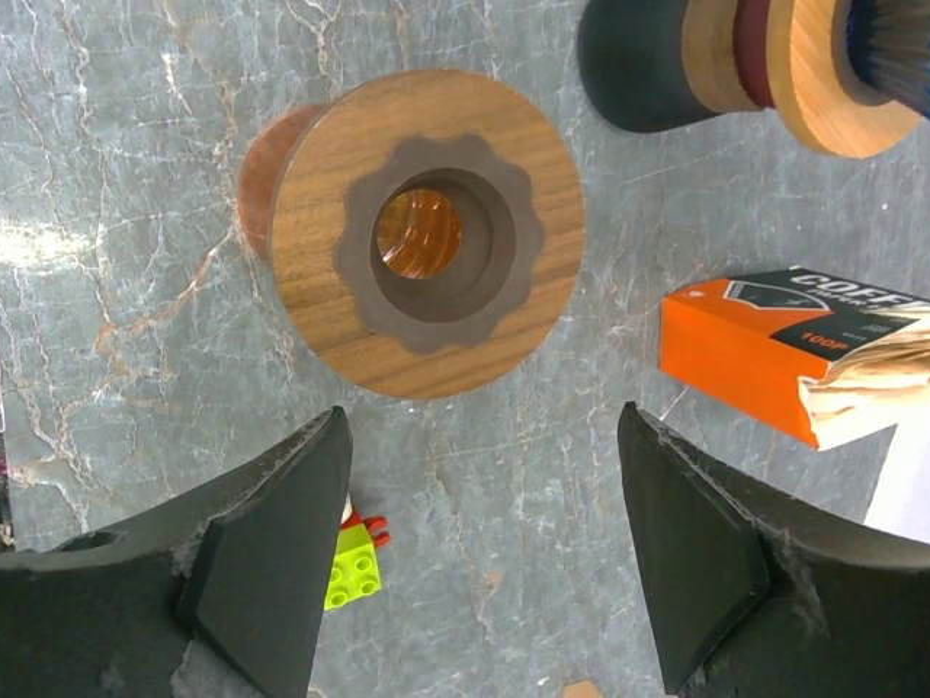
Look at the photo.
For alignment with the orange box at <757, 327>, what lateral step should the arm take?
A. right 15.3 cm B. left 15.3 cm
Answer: A.
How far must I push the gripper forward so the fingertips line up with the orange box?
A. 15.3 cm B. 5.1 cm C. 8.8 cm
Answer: A.
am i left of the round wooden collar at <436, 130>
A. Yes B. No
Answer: B.
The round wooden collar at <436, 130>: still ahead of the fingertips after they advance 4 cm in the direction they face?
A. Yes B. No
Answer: A.
